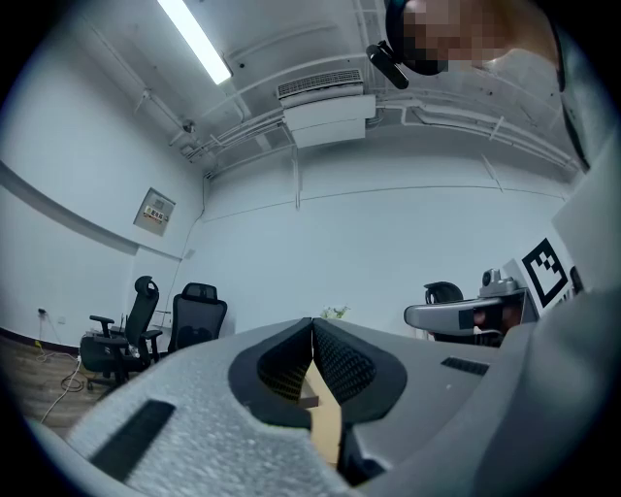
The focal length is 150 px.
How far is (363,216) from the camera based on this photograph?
1348 mm

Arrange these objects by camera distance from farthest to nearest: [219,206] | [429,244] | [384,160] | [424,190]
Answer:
[219,206]
[384,160]
[424,190]
[429,244]

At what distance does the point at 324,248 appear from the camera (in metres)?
1.36

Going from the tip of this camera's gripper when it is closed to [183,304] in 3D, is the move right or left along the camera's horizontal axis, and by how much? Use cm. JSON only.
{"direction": "left", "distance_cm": 118.1}

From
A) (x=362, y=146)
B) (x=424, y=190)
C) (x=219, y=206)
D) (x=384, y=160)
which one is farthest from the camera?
(x=219, y=206)

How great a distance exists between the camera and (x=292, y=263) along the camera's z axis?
1.40 metres

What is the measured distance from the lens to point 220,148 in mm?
1854

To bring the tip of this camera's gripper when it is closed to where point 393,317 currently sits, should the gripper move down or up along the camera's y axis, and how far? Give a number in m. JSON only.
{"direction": "down", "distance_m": 0.518}

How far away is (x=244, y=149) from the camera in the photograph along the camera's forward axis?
6.753 feet

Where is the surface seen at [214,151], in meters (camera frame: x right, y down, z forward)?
(-1.519, -1.515, 1.898)

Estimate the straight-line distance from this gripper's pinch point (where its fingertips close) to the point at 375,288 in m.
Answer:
1.17

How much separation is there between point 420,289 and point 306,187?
1.56m

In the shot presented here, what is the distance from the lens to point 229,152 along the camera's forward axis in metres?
2.05

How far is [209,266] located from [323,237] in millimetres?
1547

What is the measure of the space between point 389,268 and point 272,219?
4.301ft

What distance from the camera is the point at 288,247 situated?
1.47m

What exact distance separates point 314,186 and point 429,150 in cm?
158.9

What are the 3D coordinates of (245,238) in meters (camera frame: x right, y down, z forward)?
(-0.770, -0.084, 1.686)

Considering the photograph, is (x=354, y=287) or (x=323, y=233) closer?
(x=354, y=287)

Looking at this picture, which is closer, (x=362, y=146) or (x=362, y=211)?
(x=362, y=211)

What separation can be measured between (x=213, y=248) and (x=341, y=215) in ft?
5.57

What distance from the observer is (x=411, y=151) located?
4.689 feet

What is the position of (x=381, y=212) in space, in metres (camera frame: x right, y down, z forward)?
(0.702, -0.320, 1.307)

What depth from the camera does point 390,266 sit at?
3.699 feet

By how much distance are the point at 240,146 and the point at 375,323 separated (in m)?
2.93

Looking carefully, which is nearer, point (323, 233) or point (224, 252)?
point (323, 233)

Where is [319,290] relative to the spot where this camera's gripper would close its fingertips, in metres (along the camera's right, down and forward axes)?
(0.087, 0.343, 1.131)
